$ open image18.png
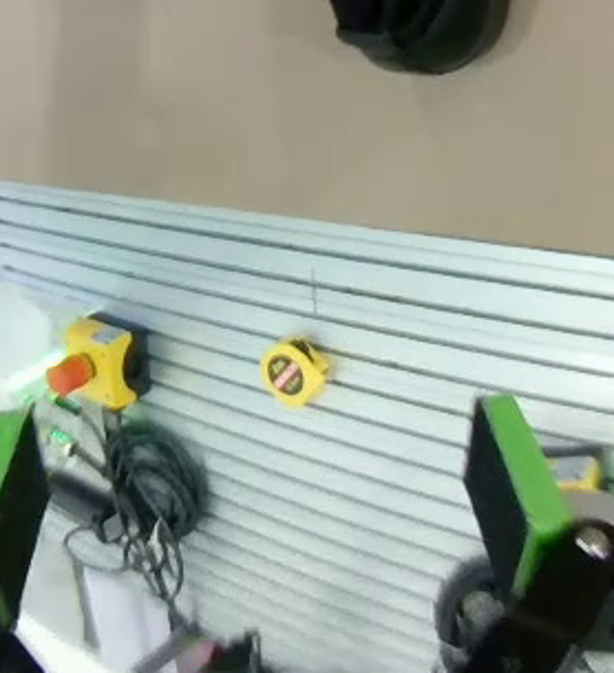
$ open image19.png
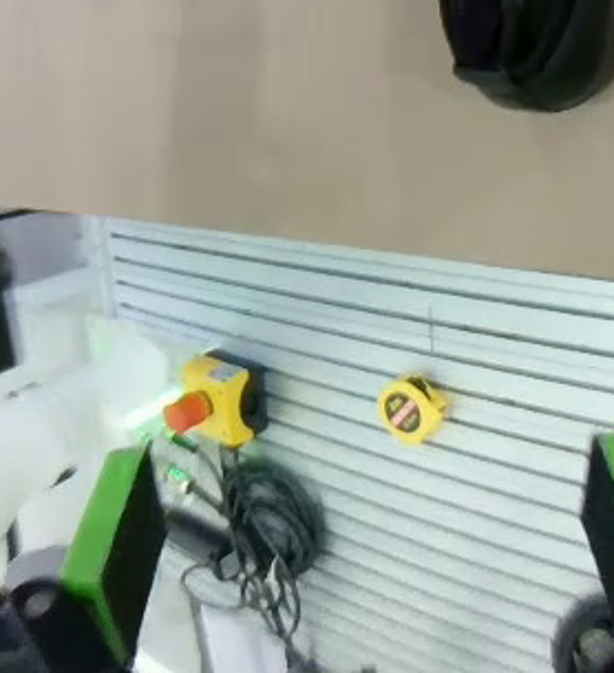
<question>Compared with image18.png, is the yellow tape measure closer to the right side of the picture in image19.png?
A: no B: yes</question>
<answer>B</answer>
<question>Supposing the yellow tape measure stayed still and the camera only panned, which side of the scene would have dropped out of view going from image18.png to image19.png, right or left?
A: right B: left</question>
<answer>A</answer>
